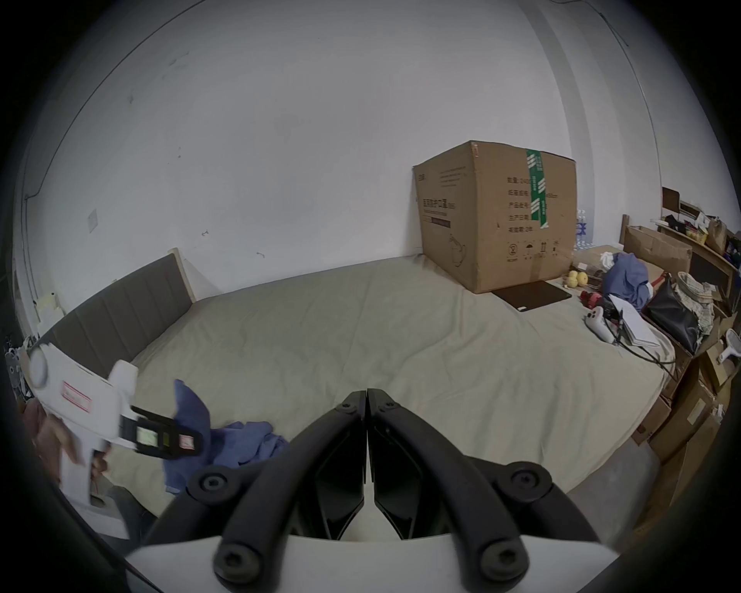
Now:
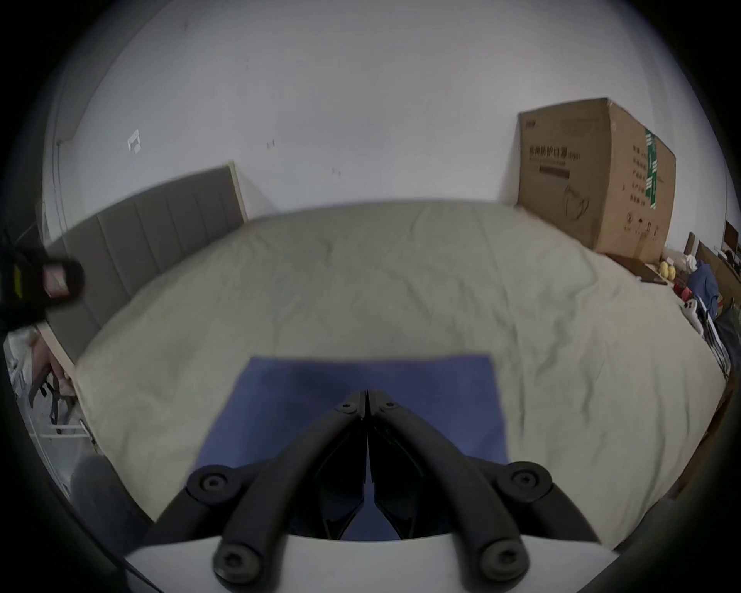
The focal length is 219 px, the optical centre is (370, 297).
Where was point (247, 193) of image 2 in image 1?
[193, 277]
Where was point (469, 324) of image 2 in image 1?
[308, 395]
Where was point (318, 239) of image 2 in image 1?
[241, 329]
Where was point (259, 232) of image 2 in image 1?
[203, 319]
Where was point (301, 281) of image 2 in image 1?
[225, 370]
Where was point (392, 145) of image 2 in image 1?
[302, 225]
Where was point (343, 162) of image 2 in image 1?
[265, 245]
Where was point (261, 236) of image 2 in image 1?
[204, 324]
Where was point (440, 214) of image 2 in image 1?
[338, 288]
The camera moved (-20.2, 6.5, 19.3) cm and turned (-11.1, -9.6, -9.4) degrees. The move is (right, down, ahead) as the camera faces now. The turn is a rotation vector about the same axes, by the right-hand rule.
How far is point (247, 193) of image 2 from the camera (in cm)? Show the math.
Match in image 1: (193, 277)
Lens distortion: too large to triangulate
Estimated depth ≈ 104.8 cm
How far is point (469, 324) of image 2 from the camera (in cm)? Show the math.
Match in image 1: (308, 395)
Lens distortion: too large to triangulate
Estimated depth ≈ 25.7 cm
